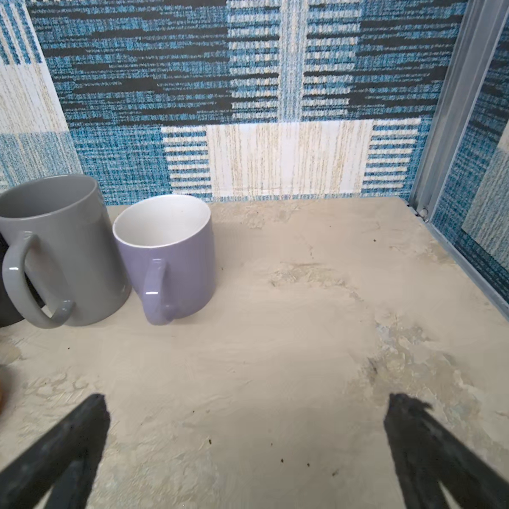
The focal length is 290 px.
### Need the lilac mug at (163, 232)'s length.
0.116 m

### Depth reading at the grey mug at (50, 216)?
0.214 m

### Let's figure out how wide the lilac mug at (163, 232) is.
0.077 m

